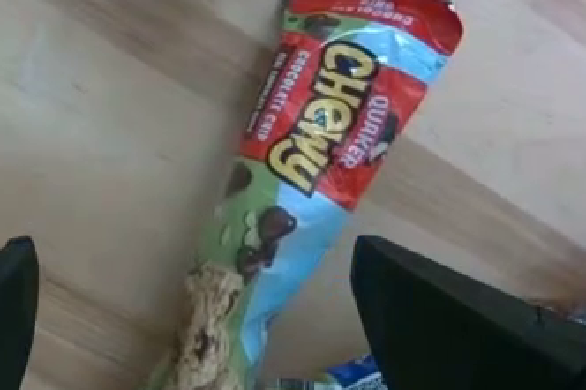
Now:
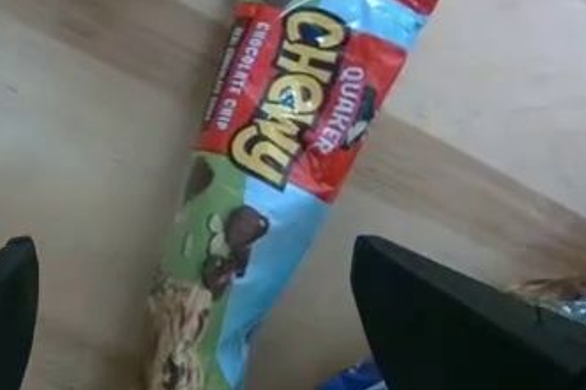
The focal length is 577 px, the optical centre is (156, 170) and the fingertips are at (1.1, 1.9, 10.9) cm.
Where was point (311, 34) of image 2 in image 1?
[345, 64]
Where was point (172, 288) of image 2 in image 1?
[209, 270]
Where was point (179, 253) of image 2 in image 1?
[217, 241]
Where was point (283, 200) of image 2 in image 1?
[310, 204]
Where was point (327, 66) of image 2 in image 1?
[357, 93]
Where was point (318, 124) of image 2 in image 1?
[345, 142]
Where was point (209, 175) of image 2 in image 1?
[247, 177]
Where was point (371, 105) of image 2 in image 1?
[393, 129]
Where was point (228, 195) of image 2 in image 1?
[263, 196]
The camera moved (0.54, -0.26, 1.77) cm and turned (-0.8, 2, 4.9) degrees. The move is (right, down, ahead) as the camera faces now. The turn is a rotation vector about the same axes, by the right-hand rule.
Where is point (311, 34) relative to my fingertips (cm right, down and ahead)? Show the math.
Match in image 1: (345, 64)
Lens distortion: small
Corrected for the turn = (345, 64) rotated by (0.8, -2, -4.9) degrees = (314, 42)
Parallax in y = 42 - 34 = 8 px, too small to triangulate
Depth: about 10.6 cm
Right of the camera = (x - centre x) * depth / focal length = (311 - 156) * 10.6 / 577 = 2.8 cm
Down from the camera = (y - centre y) * depth / focal length = (34 - 170) * 10.6 / 577 = -2.5 cm
Offset = (right, down, depth) - fingertips = (2.8, -2.5, 10.6) - (1.1, 1.9, 10.9) = (1.7, -4.4, -0.3) cm
Between the fingers? no
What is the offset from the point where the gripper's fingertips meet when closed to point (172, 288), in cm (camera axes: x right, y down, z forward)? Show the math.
Match in image 1: (209, 270)
Lens distortion: small
Corrected for the turn = (209, 270) rotated by (0.8, -2, -4.9) degrees = (197, 257)
Parallax in y = 257 - 288 = -31 px
Pixels from centre = 257 - 170 = 87 px
Depth = (focal length * move down - pixels from centre * move ahead) / parallax = (577 * (-0.26) - 87 * 1.77) / (-31) = (-150.02 - 153.99) / (-31) = -304.01 / (-31) = 9.8 cm
Right of the camera = (x - centre x) * depth / focal length = (172 - 156) * 9.8 / 577 = 0.3 cm
Down from the camera = (y - centre y) * depth / focal length = (288 - 170) * 9.8 / 577 = 2.0 cm
Offset = (right, down, depth) - fingertips = (0.3, 2.0, 9.8) - (1.1, 1.9, 10.9) = (-0.8, 0.1, -1.1) cm
Between the fingers? yes
